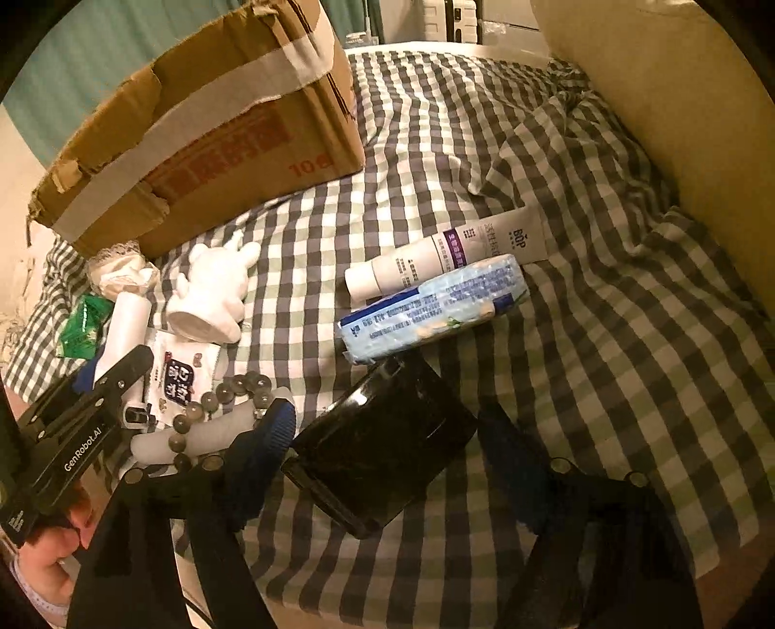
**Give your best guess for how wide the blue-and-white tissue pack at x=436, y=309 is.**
Best guess: 2.0 centimeters.

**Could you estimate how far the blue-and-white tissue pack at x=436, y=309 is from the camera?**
10.7 centimeters from the camera.

